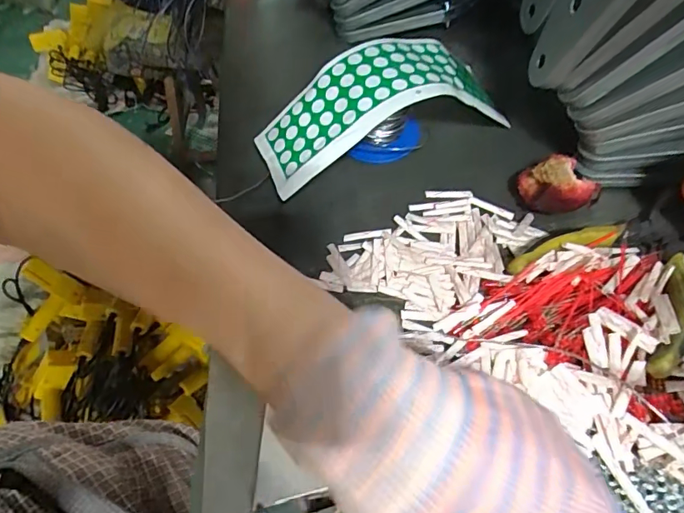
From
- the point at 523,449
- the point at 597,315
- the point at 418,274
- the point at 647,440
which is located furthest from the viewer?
the point at 418,274

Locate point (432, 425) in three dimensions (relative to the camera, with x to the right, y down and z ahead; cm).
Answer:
(2.6, 4.9, 14.0)

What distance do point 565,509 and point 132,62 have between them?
1.142m

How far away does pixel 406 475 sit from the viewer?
0.131 m

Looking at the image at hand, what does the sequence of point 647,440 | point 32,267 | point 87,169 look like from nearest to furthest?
1. point 87,169
2. point 647,440
3. point 32,267

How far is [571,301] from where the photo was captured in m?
0.276

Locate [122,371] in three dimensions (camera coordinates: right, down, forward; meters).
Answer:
(-0.432, 0.225, 0.949)

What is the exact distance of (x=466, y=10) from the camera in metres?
0.454

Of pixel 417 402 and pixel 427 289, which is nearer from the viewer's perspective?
pixel 417 402

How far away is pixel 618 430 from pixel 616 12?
209 mm

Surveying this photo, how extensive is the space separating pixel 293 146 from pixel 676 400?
267 mm

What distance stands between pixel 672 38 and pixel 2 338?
1372mm

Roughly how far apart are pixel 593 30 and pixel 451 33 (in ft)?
0.763

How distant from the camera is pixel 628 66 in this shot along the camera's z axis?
10.70 inches

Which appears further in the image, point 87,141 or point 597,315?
point 597,315

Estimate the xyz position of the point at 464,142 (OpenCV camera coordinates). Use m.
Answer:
(0.094, -0.087, 0.370)

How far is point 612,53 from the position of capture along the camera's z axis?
270 mm

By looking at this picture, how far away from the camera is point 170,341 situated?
97.5cm

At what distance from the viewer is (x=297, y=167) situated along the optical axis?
0.325 m

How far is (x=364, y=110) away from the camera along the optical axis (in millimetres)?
314

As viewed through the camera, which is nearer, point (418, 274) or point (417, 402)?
point (417, 402)

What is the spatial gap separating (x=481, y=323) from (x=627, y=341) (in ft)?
0.244

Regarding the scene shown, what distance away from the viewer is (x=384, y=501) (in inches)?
5.23
